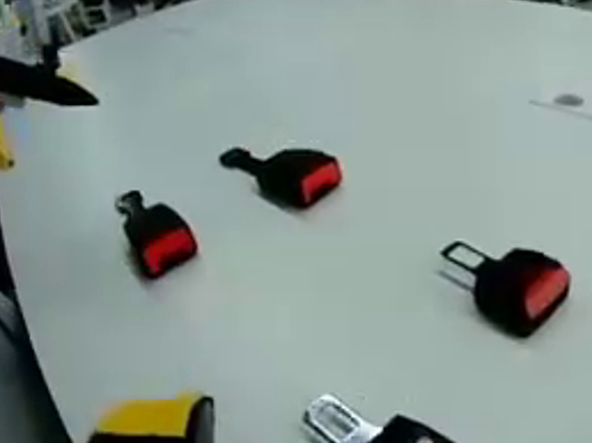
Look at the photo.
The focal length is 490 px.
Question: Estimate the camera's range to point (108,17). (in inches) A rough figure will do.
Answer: 185 inches

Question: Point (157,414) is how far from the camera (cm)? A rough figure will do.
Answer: 10 centimeters

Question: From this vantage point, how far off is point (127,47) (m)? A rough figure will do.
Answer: 1.23 meters

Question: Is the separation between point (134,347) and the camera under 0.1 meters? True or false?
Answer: false

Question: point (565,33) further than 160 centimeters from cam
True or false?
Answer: false

